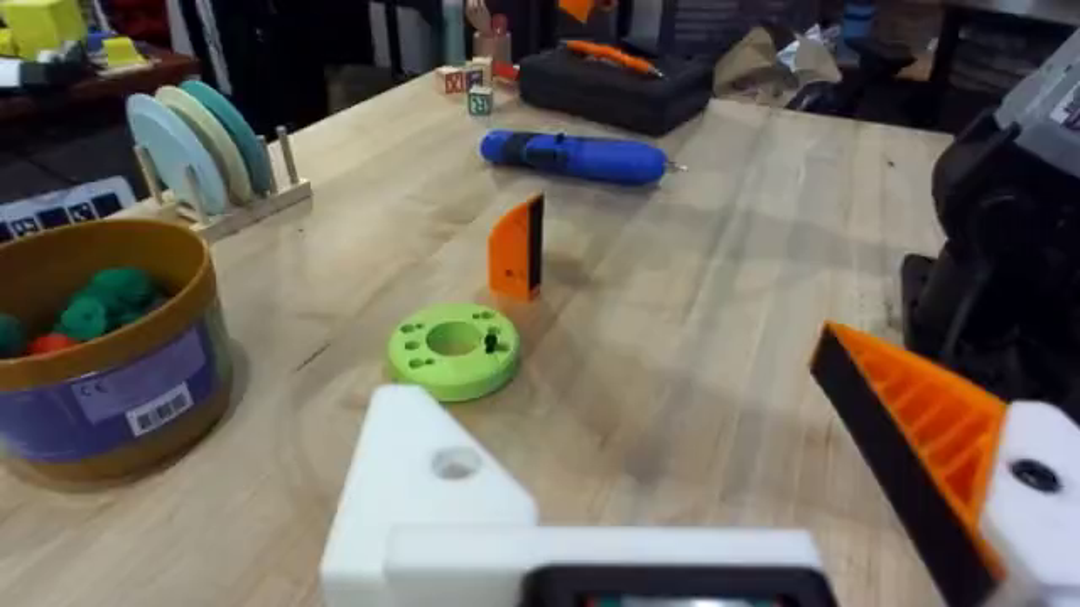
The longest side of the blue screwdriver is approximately 23.5 cm.
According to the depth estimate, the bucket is 31.3 cm from the camera.
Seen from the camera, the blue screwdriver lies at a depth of 64.8 cm.
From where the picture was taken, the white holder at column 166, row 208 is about 58.7 cm away.
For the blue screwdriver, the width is 4.3 cm.
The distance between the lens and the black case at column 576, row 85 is 82.9 cm.
